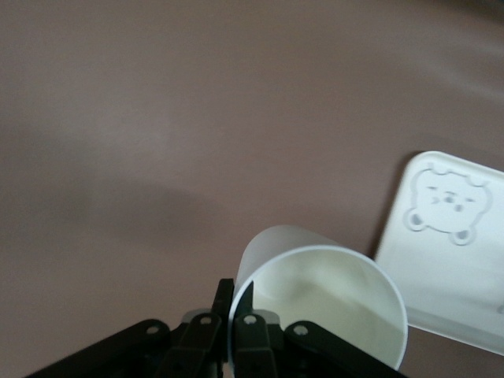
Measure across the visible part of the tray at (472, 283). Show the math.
Actual size ~ 23.5 cm
Edges: (439, 152), (439, 335)
Size in the image = 335 - 152 = 183 px
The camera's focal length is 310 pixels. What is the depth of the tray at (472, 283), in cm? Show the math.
Depth = focal length * actual size / size in the image = 310 * 23.5 / 183 = 39.8 cm
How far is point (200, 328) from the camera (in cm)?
11.5
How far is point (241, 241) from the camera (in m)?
0.40
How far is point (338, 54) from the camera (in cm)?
38.7
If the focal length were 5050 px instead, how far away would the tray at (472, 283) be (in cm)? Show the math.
Depth = focal length * actual size / size in the image = 5050 * 23.5 / 183 = 648.5 cm
